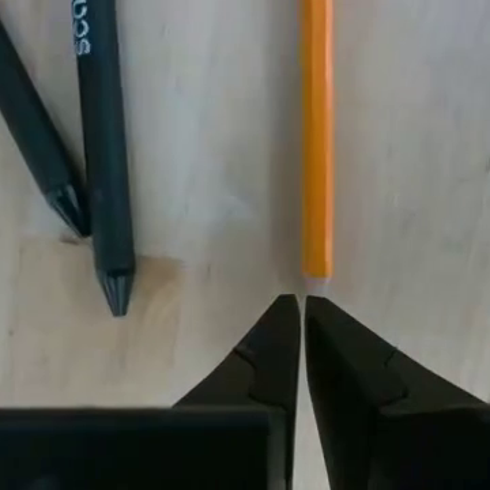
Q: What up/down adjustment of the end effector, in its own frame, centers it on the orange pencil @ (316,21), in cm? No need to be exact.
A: 7 up
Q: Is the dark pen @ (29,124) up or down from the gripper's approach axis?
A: up
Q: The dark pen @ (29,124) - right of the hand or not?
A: no
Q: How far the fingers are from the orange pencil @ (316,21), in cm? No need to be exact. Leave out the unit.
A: 7
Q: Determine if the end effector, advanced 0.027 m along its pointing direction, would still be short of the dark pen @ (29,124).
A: no
